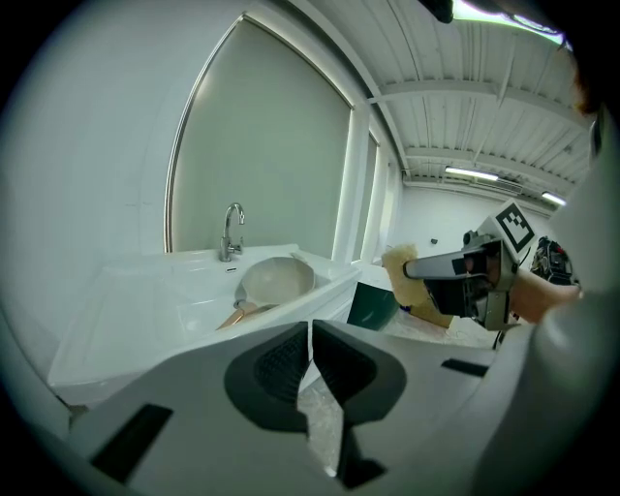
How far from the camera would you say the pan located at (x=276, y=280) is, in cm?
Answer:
68.4 centimetres.
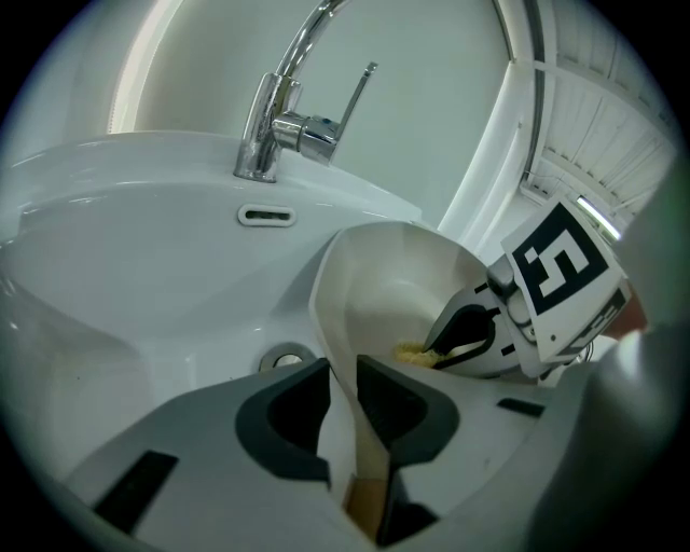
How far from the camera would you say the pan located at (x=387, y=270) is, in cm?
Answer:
25.7 centimetres.
